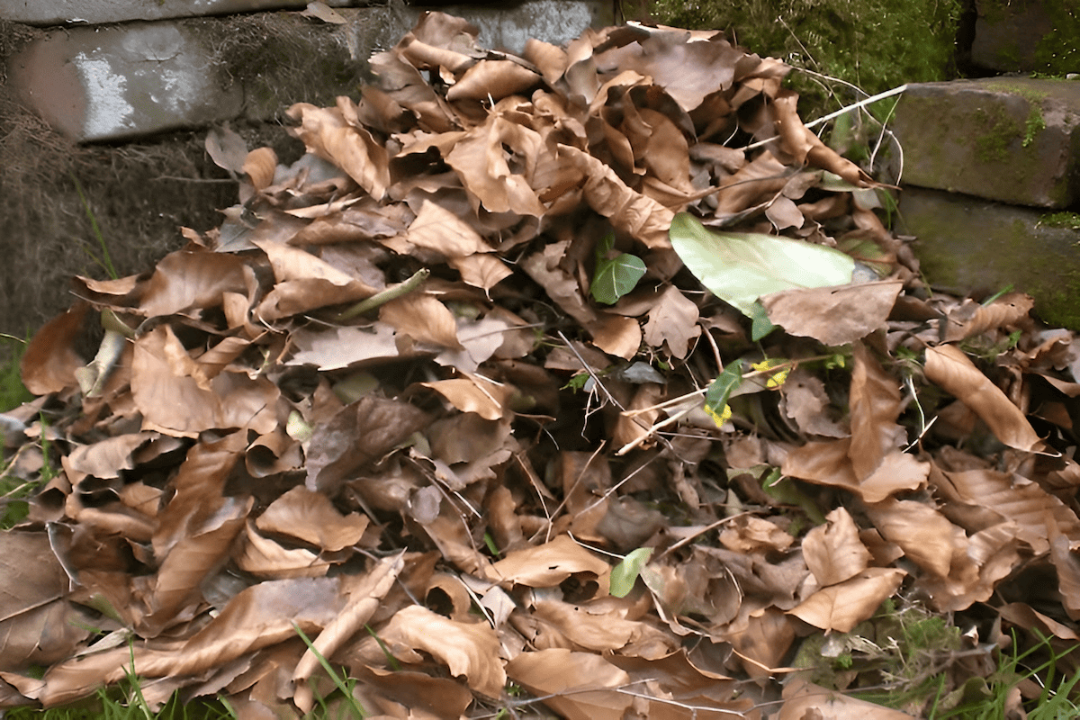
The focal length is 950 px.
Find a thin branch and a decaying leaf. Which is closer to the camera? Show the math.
Thin branch: at (838, 113), depth ~ 77.5 cm
Decaying leaf: at (979, 396), depth ~ 67.1 cm
Comparison: 67.1 < 77.5
Answer: decaying leaf
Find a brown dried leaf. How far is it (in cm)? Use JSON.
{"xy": [685, 65], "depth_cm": 75.6}
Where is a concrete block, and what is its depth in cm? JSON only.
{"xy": [123, 81], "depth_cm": 76.0}
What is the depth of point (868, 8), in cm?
79.0
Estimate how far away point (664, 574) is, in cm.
62.7
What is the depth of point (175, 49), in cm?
77.1
